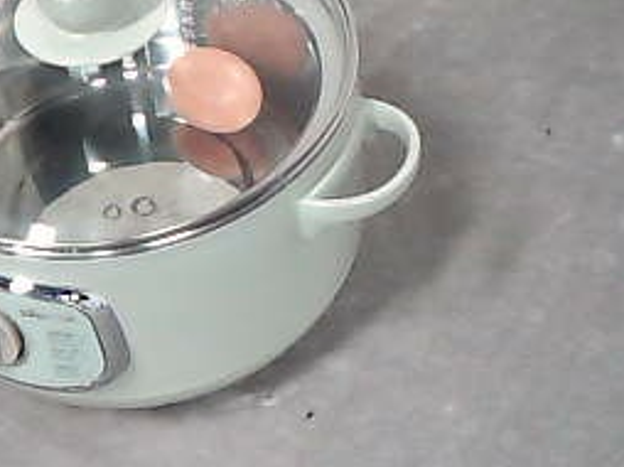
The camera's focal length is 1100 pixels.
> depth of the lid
From where the picture was taken, the lid is about 61.4 centimeters away.
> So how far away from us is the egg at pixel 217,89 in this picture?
The depth at the egg at pixel 217,89 is 59.3 centimeters.
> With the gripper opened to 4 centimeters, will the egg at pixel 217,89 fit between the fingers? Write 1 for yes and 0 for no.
0
